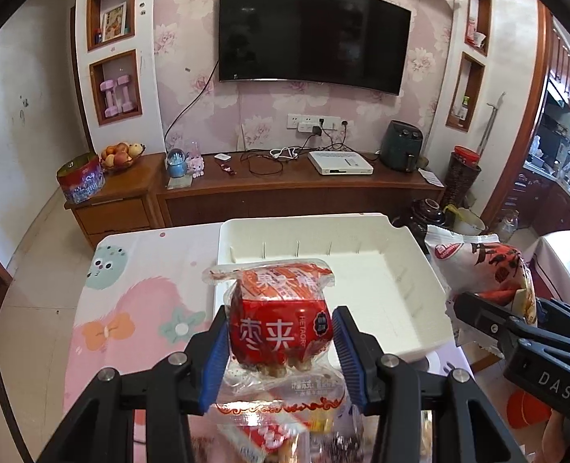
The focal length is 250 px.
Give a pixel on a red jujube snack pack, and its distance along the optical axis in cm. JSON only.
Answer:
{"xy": [278, 324], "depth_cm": 9.6}

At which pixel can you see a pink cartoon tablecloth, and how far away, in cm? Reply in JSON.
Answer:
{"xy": [132, 299], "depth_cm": 35.3}

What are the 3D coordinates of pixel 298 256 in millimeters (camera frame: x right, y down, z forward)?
(24, 44, 446)

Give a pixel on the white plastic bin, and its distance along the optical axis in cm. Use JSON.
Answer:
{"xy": [424, 316], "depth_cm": 33.2}

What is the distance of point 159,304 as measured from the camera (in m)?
0.353

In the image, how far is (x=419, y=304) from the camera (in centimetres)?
34.8

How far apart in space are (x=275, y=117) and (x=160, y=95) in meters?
0.682

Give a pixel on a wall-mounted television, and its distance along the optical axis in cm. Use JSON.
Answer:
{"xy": [314, 44], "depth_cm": 104.1}

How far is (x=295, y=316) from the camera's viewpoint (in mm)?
98

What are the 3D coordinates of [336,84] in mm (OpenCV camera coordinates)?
(292, -840, 1222)

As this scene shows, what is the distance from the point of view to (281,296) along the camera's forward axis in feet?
0.338

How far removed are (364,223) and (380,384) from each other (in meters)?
0.379

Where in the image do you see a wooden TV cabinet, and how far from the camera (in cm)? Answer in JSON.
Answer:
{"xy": [294, 190], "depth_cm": 124.7}

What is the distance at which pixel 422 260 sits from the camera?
0.350 m

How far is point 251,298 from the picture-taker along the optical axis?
101 millimetres

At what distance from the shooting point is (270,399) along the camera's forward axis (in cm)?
9.4

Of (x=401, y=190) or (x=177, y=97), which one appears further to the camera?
(x=401, y=190)

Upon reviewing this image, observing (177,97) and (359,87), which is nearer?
(177,97)

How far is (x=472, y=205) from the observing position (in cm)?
158.8

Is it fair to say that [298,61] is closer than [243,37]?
No

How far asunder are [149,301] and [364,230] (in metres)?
0.389

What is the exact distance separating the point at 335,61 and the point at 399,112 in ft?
1.951
